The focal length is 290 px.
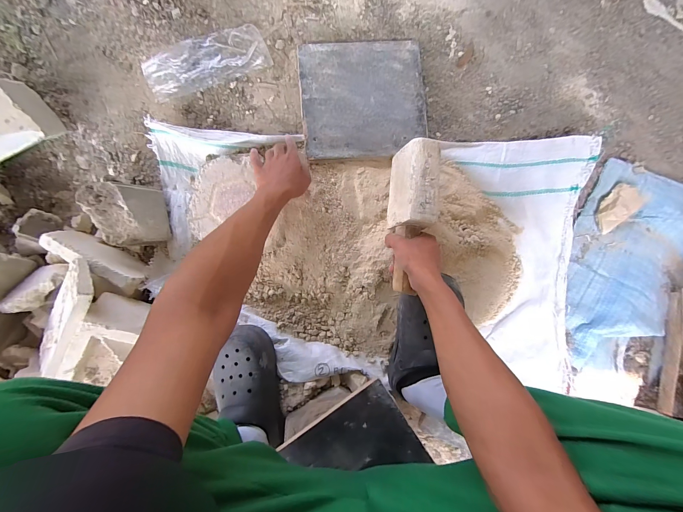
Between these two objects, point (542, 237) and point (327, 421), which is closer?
point (327, 421)

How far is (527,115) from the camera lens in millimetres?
601

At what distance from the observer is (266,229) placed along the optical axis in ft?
1.270

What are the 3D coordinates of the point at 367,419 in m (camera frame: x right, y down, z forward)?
(0.043, 0.274, 0.487)

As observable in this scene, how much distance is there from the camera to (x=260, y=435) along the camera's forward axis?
1.612 feet

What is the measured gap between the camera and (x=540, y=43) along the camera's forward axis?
0.601 m

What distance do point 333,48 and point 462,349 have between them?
0.601 m

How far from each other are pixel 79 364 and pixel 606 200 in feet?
3.318

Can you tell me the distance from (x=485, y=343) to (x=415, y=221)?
20.2 cm

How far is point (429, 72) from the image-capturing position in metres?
0.614

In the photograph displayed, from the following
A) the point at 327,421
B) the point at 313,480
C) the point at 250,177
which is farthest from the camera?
the point at 250,177

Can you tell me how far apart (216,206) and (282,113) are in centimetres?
24.0

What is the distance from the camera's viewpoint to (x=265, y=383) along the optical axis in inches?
21.02

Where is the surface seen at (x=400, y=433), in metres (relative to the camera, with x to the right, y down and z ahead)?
(0.098, 0.295, 0.484)

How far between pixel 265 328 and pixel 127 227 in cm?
30.9

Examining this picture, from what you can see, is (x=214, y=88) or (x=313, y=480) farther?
(x=214, y=88)

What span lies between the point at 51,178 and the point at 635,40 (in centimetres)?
123.2

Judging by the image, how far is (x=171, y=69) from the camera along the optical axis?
0.570 m

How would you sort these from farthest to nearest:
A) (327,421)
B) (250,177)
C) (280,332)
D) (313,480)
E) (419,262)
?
(280,332) > (250,177) > (327,421) > (419,262) > (313,480)

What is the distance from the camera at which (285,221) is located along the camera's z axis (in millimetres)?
557

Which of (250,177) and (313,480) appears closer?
(313,480)

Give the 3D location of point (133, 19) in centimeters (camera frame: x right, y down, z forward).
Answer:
(-40.9, -46.6, 57.3)

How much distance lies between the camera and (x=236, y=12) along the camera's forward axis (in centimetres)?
58.7
